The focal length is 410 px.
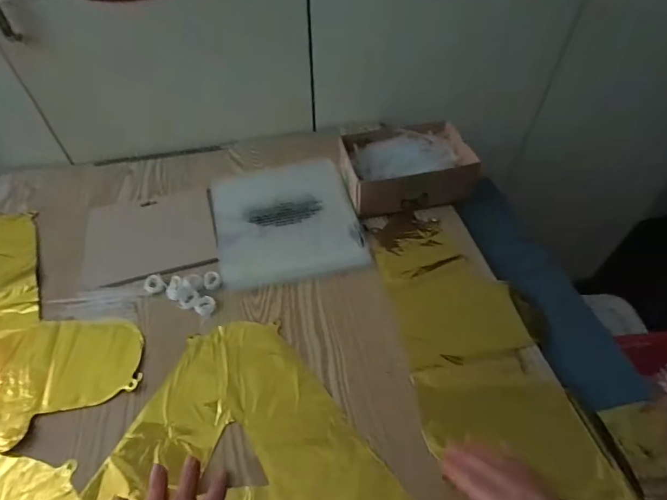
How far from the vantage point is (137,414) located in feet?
1.436

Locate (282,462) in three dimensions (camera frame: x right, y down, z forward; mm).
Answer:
(-54, 221, 406)

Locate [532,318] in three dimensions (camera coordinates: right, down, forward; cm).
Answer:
(27.1, 9.6, 58.3)

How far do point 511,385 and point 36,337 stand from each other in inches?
23.50

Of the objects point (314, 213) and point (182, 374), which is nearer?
point (182, 374)

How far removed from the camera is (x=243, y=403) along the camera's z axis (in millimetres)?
450

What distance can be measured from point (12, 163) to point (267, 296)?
3.246 feet

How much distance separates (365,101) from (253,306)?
19.11 inches

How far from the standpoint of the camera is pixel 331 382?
0.467 m

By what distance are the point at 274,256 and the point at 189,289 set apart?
0.425ft

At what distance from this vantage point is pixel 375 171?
0.651 metres

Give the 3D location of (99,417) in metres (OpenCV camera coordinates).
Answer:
(-0.269, 0.192, 0.434)

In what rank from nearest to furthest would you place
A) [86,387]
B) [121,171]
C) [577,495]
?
[577,495], [86,387], [121,171]

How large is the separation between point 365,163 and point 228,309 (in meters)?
0.312

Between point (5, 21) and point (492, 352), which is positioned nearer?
point (492, 352)

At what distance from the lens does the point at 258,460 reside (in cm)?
40.7

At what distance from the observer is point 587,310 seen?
1.791 feet

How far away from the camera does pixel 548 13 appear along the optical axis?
77.2 centimetres

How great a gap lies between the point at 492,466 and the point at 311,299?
28.0 cm

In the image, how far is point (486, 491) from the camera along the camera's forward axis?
1.143 ft

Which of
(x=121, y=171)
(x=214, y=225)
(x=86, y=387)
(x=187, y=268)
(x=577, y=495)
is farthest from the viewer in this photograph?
(x=121, y=171)

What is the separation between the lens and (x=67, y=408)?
445 mm

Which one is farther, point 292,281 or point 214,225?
point 214,225
